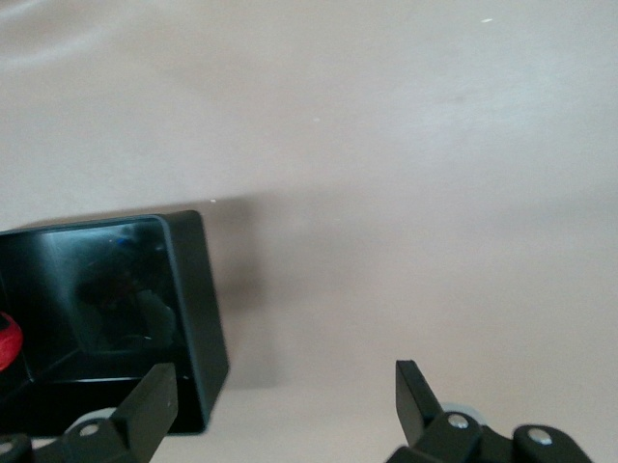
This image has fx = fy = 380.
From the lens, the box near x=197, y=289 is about 410 millimetres away.
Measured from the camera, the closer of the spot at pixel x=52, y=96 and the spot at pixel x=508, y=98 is the spot at pixel x=508, y=98.
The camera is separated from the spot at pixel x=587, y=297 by 414 millimetres.
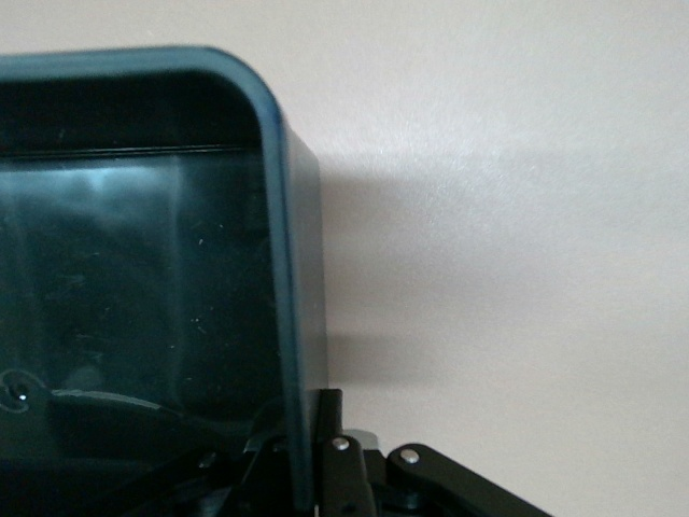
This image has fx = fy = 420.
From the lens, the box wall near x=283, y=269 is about 81 millimetres away.
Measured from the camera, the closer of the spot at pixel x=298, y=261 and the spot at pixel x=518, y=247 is the spot at pixel x=298, y=261.
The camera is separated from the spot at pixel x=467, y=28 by 203 millimetres.
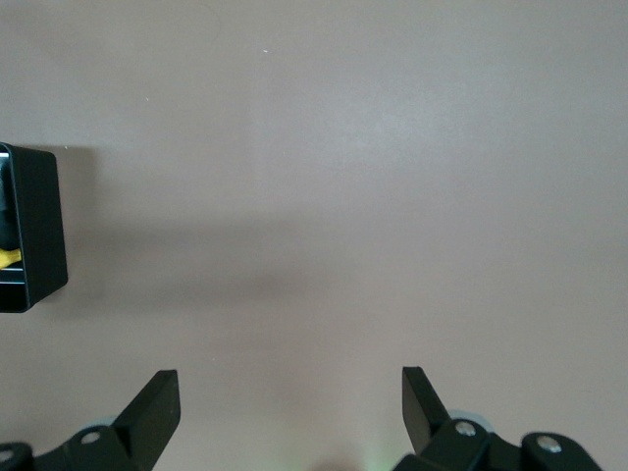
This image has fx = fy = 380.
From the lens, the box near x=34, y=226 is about 552 millimetres away.
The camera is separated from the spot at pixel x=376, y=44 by 567 millimetres.
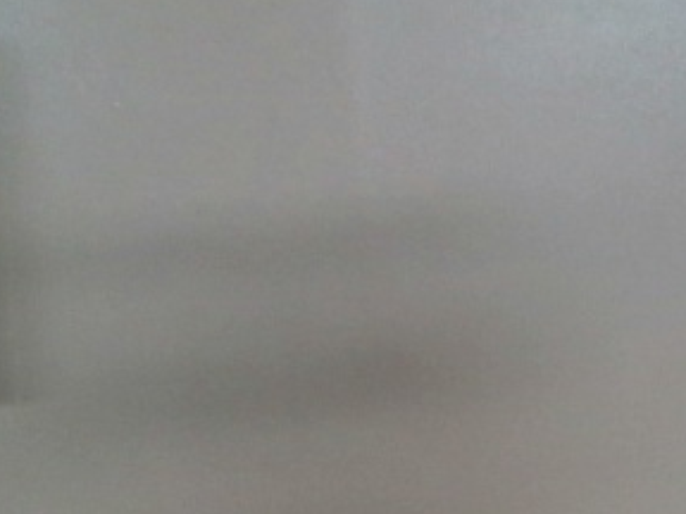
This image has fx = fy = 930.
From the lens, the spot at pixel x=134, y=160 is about 650 millimetres away.
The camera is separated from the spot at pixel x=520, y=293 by 615 millimetres.
